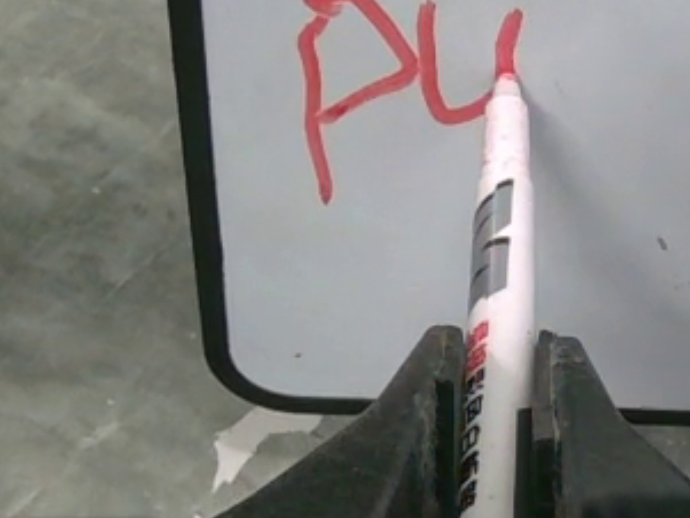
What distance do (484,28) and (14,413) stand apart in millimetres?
166

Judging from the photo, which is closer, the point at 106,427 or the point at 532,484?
the point at 532,484

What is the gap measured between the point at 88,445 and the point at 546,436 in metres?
0.192

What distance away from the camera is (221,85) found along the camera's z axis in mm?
199

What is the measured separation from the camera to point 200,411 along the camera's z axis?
0.277 metres

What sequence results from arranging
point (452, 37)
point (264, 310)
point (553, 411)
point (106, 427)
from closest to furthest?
point (553, 411)
point (452, 37)
point (264, 310)
point (106, 427)

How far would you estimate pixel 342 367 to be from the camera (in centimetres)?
24.8

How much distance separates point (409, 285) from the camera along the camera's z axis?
22.9cm

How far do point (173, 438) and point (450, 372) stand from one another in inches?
6.33

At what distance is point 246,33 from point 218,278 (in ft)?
0.207

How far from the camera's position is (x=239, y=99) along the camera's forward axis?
0.659 ft

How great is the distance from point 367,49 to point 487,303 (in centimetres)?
6.6

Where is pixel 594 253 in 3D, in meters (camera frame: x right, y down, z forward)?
(0.056, -0.001, 0.218)

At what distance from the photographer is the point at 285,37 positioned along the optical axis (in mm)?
190

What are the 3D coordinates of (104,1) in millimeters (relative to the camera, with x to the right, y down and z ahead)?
(-66, -73, 299)

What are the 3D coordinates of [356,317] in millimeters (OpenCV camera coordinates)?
(4, 14, 237)

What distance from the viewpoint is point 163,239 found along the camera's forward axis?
0.939 feet

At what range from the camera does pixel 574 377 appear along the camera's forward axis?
0.122 m

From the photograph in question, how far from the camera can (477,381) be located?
0.440ft

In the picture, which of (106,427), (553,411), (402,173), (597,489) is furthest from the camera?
(106,427)

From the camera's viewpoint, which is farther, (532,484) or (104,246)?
(104,246)

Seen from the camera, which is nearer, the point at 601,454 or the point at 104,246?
the point at 601,454

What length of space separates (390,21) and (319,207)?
0.047m
